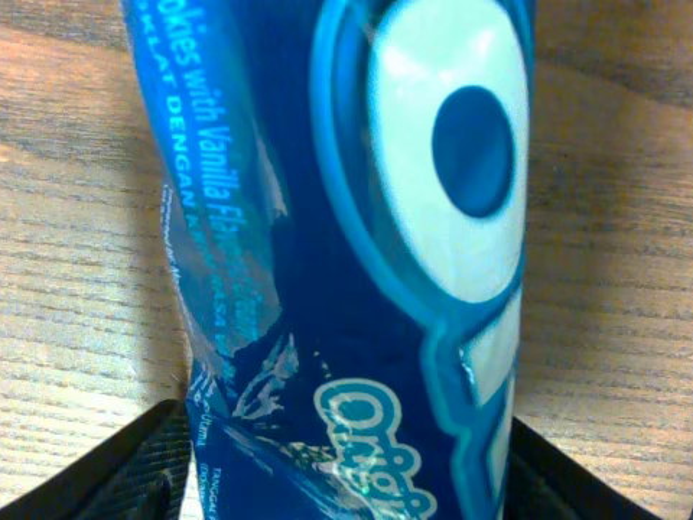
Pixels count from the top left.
- Tell me how far into the scene the spot at pixel (84, 397) sits, measured from the camera.
- roughly 9.3 centimetres
- Tell me how far into the scene the spot at pixel (181, 354) sits, measured from the camera.
- roughly 9.1 centimetres
- Tell me how far into the scene the spot at pixel (150, 306) sits, measured from the camera.
- roughly 8.7 centimetres
- Tell me how far into the scene the spot at pixel (516, 442) sits, measured from the camera.
- roughly 7.5 centimetres
- Tell me how far into the scene the spot at pixel (656, 357) sits, measured from the camera.
- roughly 9.4 centimetres
- Tell me how far into the scene the spot at pixel (644, 399) sits, measured from the camera.
- roughly 9.7 centimetres
- Estimate depth: the spot at pixel (562, 100).
- roughly 7.8 centimetres
